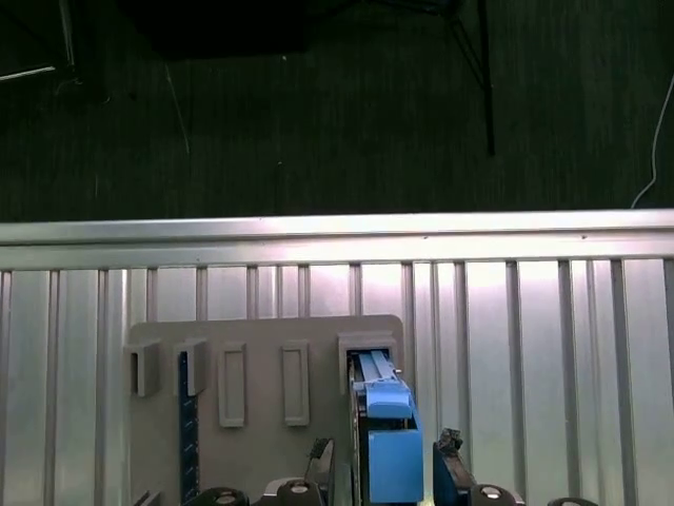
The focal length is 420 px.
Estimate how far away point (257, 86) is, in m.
1.144
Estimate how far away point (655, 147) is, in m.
1.098
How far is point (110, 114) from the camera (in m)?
1.165
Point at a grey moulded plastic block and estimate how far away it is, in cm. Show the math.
Position in the image: (143, 355)
Opposite edges: (143, 343), (144, 397)
Apparent span = √((144 - 143)² + (397 - 343)²) = 54 px
True span ≈ 3.7 cm
Depth = focal length × true span / apparent span = 420 × 3.7 / 54 = 28.8 cm
